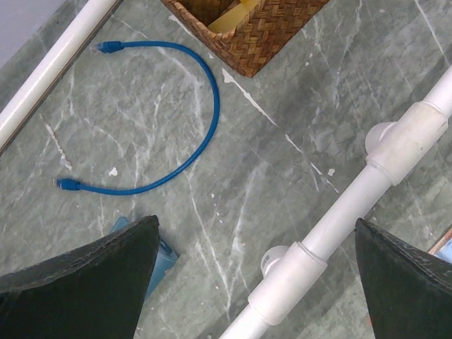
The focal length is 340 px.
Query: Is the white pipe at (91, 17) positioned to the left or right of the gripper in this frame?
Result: The white pipe at (91, 17) lies to the gripper's left.
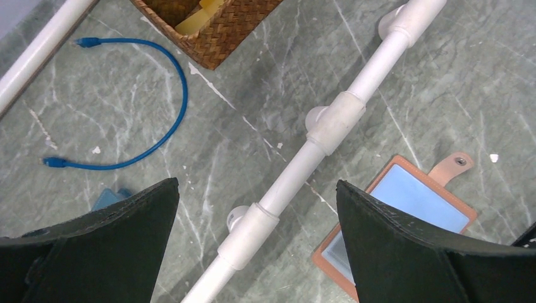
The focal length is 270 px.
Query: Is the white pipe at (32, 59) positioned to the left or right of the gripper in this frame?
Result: The white pipe at (32, 59) lies to the gripper's left.
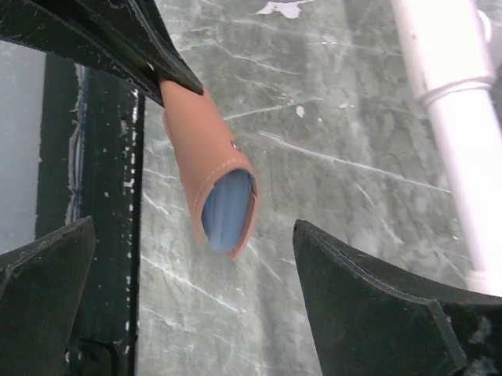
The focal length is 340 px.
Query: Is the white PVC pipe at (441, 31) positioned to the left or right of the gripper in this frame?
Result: The white PVC pipe at (441, 31) lies to the gripper's right.
